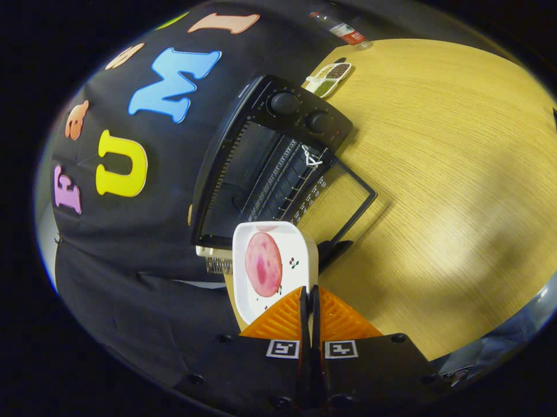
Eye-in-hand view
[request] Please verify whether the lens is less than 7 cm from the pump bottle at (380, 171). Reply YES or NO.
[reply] I don't see a pump bottle.
